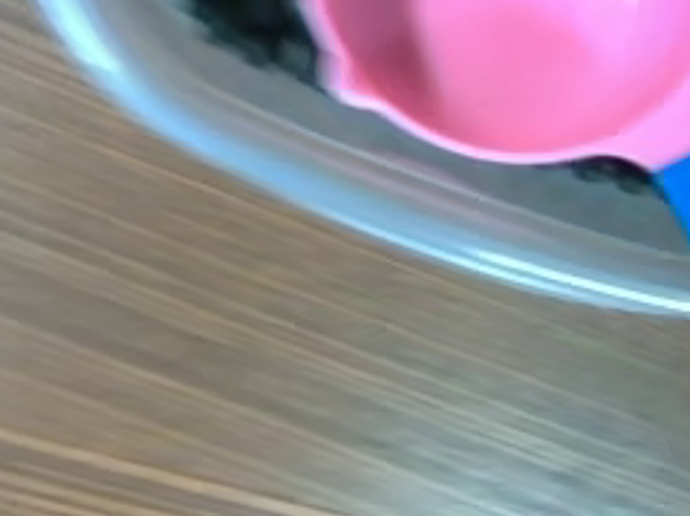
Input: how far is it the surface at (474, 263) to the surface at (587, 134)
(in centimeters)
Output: 2.9 cm or so.
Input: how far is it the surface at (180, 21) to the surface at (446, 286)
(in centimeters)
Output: 10.8 cm or so.
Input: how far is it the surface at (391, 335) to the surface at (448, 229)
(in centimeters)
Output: 8.7 cm or so.
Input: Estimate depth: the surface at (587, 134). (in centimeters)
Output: Approximately 15.4 cm.
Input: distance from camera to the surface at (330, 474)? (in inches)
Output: 9.9 in or so.
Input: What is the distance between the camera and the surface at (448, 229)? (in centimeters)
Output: It's roughly 15.8 cm from the lens.
